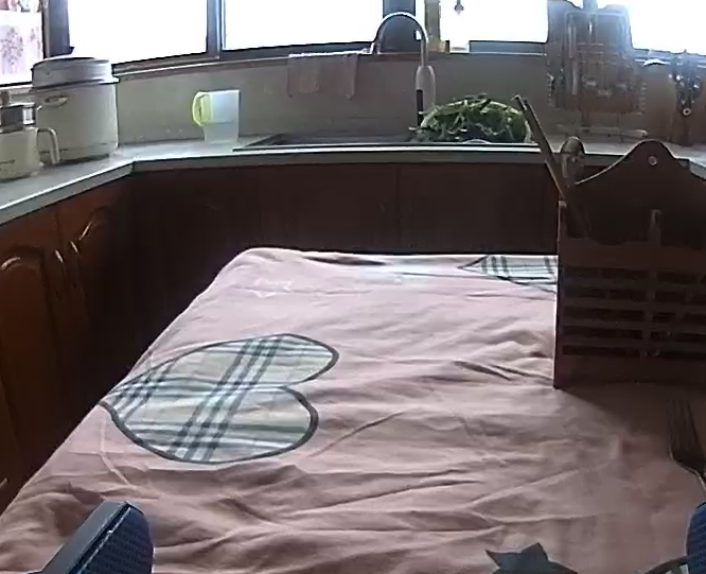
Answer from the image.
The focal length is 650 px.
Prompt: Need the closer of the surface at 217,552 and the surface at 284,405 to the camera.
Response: The surface at 217,552.

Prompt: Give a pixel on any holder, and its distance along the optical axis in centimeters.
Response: 645,314, 44 centimeters

